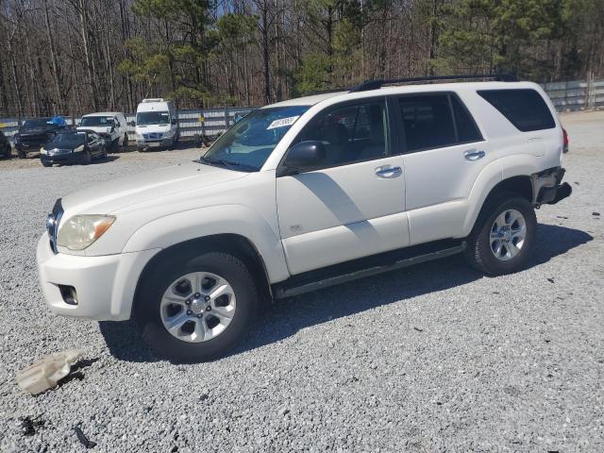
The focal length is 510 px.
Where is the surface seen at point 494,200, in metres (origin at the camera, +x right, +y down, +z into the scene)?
(1.84, -0.25, 4.82)

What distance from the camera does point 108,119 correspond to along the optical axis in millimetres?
24328

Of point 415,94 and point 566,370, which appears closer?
point 566,370

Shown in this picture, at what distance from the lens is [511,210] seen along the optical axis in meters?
4.93

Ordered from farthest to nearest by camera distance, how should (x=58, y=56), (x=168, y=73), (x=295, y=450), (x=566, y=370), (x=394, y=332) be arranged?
(x=58, y=56) → (x=168, y=73) → (x=394, y=332) → (x=566, y=370) → (x=295, y=450)

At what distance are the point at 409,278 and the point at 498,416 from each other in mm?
2242

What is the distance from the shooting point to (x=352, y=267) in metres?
4.15

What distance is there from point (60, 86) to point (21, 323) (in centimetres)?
4018

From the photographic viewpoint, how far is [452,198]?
4504 millimetres

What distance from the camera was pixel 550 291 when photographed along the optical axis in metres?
4.57

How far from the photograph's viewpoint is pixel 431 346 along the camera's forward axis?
3676 millimetres

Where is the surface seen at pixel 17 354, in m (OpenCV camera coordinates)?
(-2.16, 0.97, 3.85)

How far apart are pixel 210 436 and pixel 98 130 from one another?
2322 cm

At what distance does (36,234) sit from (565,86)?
37.2 m

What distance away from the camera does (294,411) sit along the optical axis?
9.87 feet

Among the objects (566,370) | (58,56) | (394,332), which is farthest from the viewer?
(58,56)

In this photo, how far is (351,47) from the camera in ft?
99.8

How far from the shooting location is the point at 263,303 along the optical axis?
4.52 meters

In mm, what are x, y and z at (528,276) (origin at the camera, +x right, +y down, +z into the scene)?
(2219, 484, 4949)

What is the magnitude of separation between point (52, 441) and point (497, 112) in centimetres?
445

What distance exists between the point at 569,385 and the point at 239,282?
2.24 m

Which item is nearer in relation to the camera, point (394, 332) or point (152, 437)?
point (152, 437)
